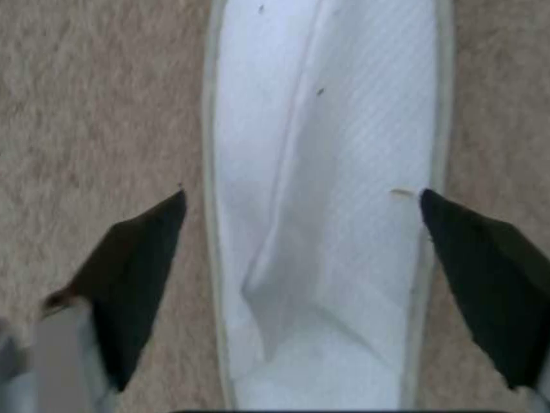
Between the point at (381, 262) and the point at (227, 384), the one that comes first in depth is the point at (381, 262).
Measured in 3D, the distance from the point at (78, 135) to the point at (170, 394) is 11.8 cm.
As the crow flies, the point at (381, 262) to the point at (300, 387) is 5.8 cm.
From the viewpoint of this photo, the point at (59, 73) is 17.3 cm away.
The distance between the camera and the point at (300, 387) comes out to 14.6 cm.
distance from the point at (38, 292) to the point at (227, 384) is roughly 12.1 cm
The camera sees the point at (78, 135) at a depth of 17.2 cm.
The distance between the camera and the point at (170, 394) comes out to 16.5 cm.
